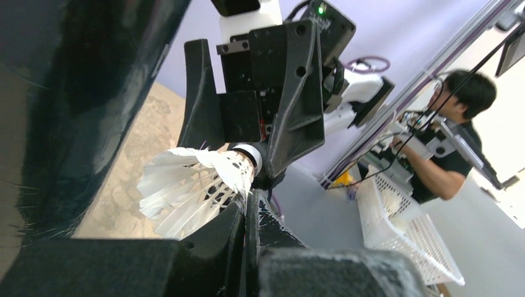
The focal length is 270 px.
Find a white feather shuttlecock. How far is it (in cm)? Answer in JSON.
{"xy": [194, 179], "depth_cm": 16.6}
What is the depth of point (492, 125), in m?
1.97
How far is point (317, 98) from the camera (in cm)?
21.1
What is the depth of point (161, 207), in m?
0.16
